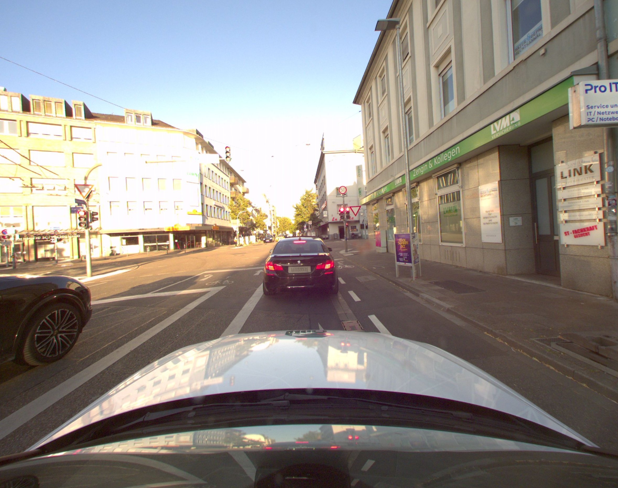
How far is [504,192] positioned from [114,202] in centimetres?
3844

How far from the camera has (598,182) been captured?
4.39m

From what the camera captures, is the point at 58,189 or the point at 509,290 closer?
the point at 509,290

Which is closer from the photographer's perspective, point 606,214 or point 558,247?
point 606,214

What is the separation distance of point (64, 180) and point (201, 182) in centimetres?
1525

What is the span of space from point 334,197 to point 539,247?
41176 mm

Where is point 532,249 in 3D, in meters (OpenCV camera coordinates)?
(5.58, 0.13, 6.56)

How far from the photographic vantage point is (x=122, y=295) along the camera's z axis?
23.0 ft

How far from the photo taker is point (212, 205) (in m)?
41.8

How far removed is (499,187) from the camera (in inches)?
256

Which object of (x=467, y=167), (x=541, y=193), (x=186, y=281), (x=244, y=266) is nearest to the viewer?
(x=541, y=193)

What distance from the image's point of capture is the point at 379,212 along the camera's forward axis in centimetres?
1635

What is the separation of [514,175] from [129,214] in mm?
37970

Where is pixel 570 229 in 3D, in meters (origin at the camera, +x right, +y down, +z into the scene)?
(4.90, -0.28, 4.92)

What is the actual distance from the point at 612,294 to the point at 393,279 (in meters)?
3.88

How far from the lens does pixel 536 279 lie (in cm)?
577

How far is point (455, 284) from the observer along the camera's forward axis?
240 inches

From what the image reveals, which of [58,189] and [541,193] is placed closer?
[541,193]

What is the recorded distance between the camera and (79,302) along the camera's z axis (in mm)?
3657

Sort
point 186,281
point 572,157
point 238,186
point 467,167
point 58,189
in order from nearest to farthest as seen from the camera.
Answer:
point 572,157
point 467,167
point 186,281
point 58,189
point 238,186

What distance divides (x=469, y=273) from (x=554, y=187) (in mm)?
2908

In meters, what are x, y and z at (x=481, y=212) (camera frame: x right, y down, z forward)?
(4.76, -0.87, 7.15)

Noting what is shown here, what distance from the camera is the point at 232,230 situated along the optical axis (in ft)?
163
